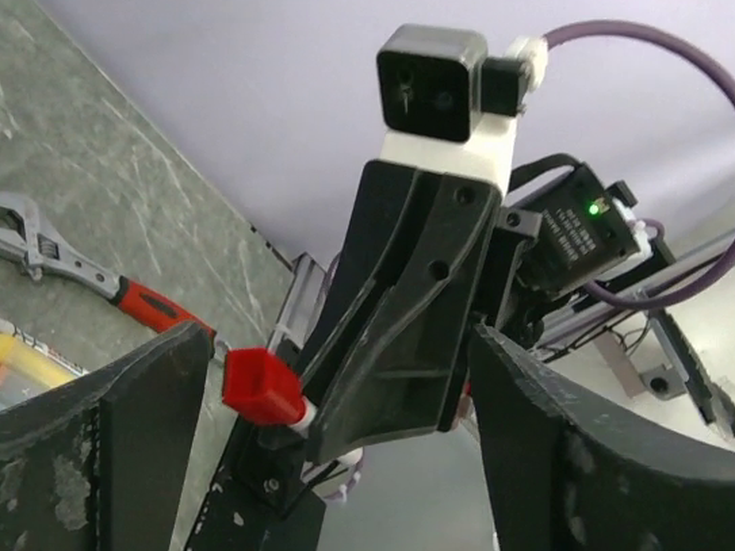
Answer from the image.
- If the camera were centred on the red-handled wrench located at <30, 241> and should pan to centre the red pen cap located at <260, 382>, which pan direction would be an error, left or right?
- left
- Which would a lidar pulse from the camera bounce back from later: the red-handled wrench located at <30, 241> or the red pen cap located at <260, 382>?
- the red-handled wrench
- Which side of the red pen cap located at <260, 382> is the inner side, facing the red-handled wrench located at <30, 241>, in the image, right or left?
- left
